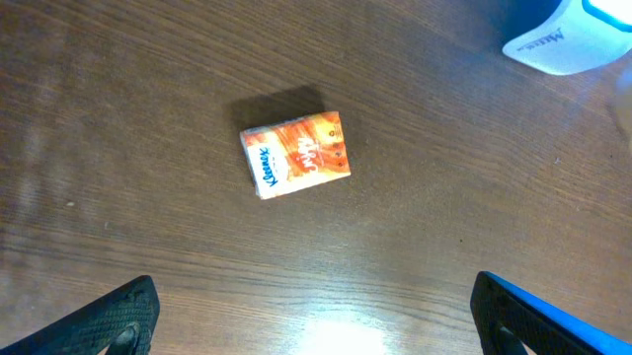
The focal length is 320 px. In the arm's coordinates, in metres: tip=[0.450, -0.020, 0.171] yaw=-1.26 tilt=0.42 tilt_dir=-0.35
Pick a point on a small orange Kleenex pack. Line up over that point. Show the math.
Small orange Kleenex pack: pixel (294, 149)
Going straight down, the gripper lands at: (262, 197)
Offset right in the image ≈ 0.025 m
Offset up in the image ≈ 0.035 m
Image right, in the arm's axes = (cos(yaw), sin(yaw)) = (cos(-1.26), sin(-1.26)) = (0.306, -0.952)
Image up, in the arm's axes = (-sin(yaw), cos(yaw)) = (0.952, 0.306)
Move = offset right × image right + offset up × image up = 0.025 × (0.306, -0.952) + 0.035 × (0.952, 0.306) = (0.041, -0.013) m
Goal = tip + move = (0.450, -0.020) + (0.041, -0.013) = (0.491, -0.033) m
Length of the move = √(0.041² + (-0.013)²) = 0.043 m
Already lined up (within 0.02 m)? 0.043 ≥ 0.02, so no
